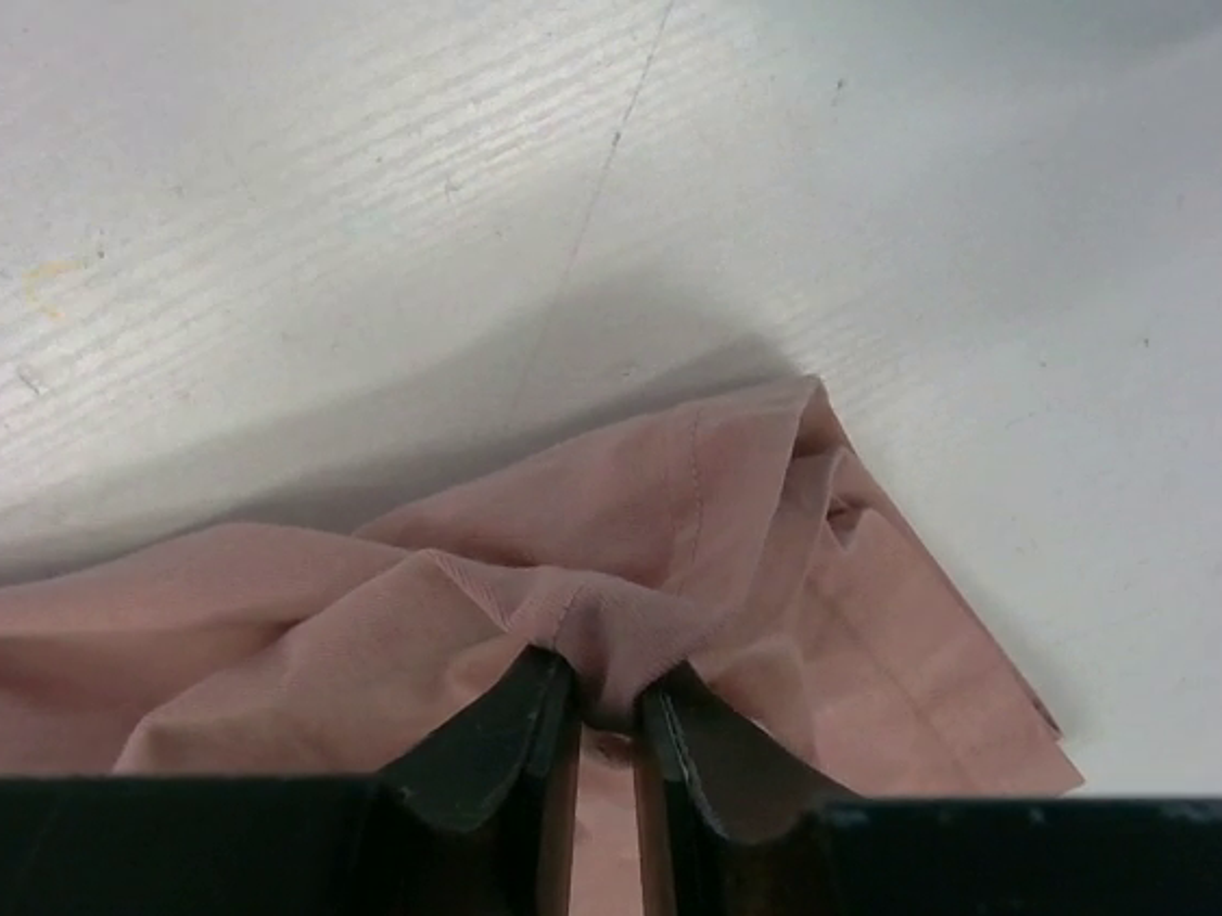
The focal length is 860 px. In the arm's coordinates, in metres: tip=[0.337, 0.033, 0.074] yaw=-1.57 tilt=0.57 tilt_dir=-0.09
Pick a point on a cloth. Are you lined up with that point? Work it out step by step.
Cloth: pixel (717, 532)
Spot straight below the gripper: (604, 637)
Gap right in the picture ≈ 0.025 m
Gap up in the picture ≈ 0.009 m
Picture right, in the arm's axes = (cos(yaw), sin(yaw)) = (cos(-1.57), sin(-1.57)) = (0.001, -1.000)
Picture up, in the arm's axes = (-sin(yaw), cos(yaw)) = (1.000, 0.001)
Move = gap right · picture right + gap up · picture up = 0.025 · (0.001, -1.000) + 0.009 · (1.000, 0.001) = (0.009, -0.025) m
Target = tip + move = (0.337, 0.033) + (0.009, -0.025) = (0.346, 0.008) m
Length of the move = √(0.009² + (-0.025)²) = 0.027 m
Lined up (within 0.02 m)? 0.027 ≥ 0.02, so no
